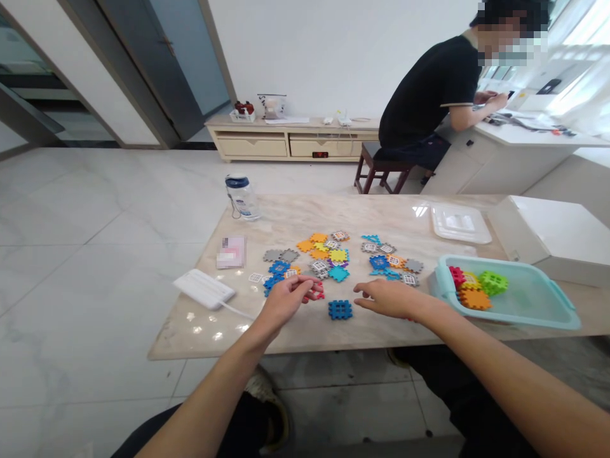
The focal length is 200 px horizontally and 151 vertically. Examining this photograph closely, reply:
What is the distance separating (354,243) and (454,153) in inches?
36.96

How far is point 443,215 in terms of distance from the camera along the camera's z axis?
0.741 metres

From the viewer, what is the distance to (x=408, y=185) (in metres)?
1.701

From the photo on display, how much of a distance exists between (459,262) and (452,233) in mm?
248

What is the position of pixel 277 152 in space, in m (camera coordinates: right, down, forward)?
(-0.241, -0.912, 1.818)

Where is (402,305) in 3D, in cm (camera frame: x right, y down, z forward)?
(16.0, 16.5, 31.4)

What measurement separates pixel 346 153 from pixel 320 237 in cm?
154.8

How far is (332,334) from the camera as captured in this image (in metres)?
0.455

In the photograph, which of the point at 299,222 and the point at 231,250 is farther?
the point at 299,222

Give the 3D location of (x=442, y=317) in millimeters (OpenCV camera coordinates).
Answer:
(197, 167, 271)

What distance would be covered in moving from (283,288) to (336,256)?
27.0 centimetres

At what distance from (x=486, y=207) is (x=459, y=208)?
12.0cm

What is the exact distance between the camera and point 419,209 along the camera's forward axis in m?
0.781

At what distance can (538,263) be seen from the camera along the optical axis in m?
0.477

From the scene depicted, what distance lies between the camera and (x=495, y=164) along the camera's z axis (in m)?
0.796

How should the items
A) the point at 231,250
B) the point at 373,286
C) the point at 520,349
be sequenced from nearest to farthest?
the point at 373,286 < the point at 231,250 < the point at 520,349

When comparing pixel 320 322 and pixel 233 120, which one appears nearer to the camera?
pixel 320 322

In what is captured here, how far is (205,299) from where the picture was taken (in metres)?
0.510

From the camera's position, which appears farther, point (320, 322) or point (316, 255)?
point (316, 255)

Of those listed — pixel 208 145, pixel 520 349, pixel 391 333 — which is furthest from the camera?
pixel 208 145

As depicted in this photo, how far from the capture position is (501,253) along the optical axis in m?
0.599

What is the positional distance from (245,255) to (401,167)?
1.161m

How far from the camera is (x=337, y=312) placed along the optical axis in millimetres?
480
